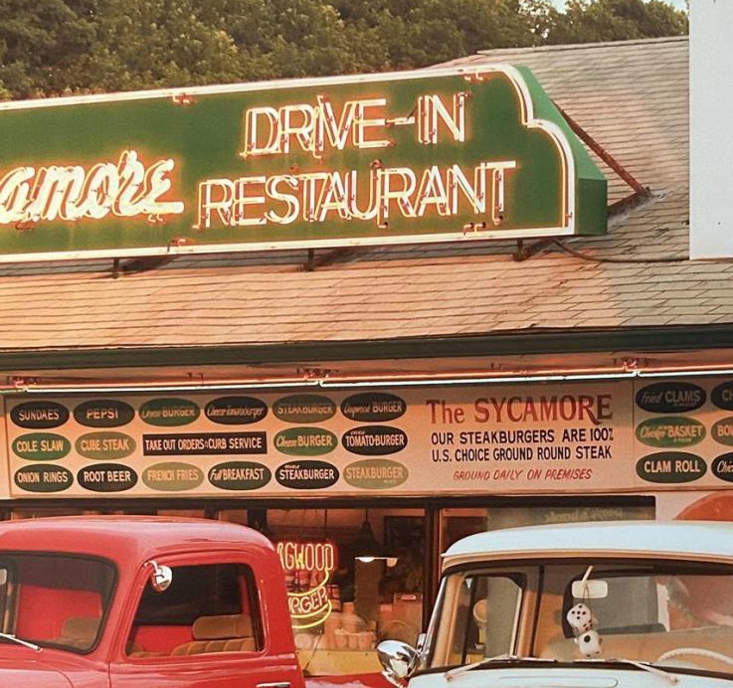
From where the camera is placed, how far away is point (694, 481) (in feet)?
52.8

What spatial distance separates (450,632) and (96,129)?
11119mm

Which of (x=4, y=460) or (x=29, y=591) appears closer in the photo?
(x=29, y=591)

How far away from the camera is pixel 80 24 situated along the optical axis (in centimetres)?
5145

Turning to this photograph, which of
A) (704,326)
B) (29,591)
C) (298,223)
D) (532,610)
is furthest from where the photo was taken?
(298,223)

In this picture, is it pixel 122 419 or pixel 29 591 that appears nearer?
pixel 29 591

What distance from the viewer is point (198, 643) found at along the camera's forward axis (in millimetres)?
10269

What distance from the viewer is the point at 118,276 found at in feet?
60.8

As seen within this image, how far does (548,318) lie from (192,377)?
13.1ft

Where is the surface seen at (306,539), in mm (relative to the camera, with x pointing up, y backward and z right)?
(-1696, -17806, -518)

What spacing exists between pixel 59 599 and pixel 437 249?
812cm

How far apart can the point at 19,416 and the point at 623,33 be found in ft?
150

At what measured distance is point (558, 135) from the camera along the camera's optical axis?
16.6 metres

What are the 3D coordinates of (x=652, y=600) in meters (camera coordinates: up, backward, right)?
(-0.98, -7.85, 1.10)

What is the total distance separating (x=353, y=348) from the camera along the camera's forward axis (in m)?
15.7

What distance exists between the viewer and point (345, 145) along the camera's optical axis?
690 inches

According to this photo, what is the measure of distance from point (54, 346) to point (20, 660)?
721 centimetres

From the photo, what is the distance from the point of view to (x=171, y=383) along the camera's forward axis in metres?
17.9

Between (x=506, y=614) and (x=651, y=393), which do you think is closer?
(x=506, y=614)

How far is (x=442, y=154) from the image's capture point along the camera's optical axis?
17108mm

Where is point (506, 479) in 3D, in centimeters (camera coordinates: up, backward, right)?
(-111, -1679, 115)

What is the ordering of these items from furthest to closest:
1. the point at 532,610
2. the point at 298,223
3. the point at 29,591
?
the point at 298,223 > the point at 29,591 > the point at 532,610

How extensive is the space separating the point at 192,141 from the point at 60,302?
1.83 m
